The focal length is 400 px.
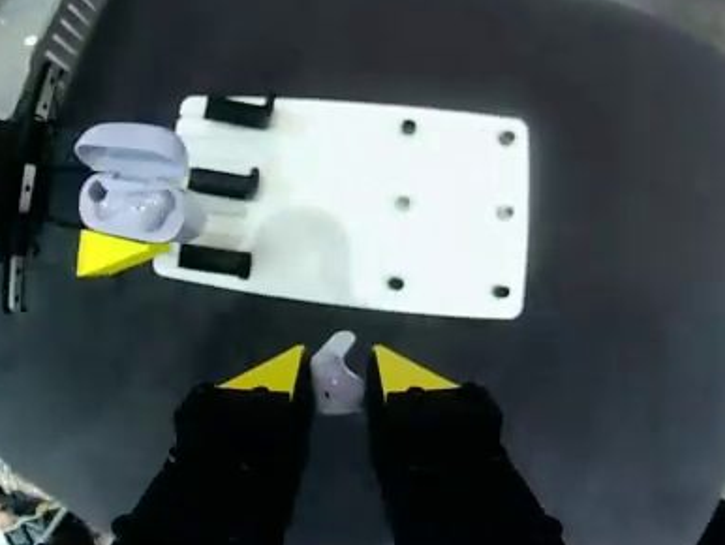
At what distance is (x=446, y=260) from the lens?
29.1cm

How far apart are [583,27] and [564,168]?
15.4 centimetres

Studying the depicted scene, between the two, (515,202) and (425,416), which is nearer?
(425,416)

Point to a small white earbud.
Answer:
[337,374]

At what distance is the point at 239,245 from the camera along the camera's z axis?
0.300 metres

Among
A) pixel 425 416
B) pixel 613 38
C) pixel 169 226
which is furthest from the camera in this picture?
pixel 613 38

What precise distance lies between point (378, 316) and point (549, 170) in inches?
7.08

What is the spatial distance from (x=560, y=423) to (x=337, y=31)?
0.390m

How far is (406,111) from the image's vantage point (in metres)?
0.292

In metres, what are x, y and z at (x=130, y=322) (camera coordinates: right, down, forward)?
(-0.202, 0.051, 0.307)

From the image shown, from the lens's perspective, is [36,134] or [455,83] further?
[455,83]

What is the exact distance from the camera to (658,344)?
0.930ft

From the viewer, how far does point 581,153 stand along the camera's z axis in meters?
0.288

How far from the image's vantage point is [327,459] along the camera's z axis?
304 mm

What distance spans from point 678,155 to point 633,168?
0.214ft

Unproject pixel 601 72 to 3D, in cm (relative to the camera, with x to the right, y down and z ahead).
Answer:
(22.5, -17.5, 28.5)

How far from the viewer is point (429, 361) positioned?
29.7 cm

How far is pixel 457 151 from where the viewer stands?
0.289 meters
